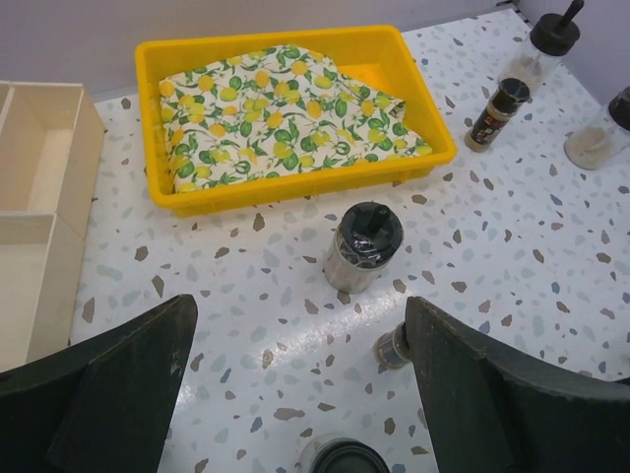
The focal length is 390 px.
(1) Of point [111, 326] and point [455, 278], which is a longer way from the camera?
Solution: Point [455, 278].
(2) How long would a straight line from point [455, 278] to point [416, 113] be?
Solution: 236 millimeters.
(3) Looking at this photo, what's the depth of point [431, 301]?
Solution: 464 millimeters.
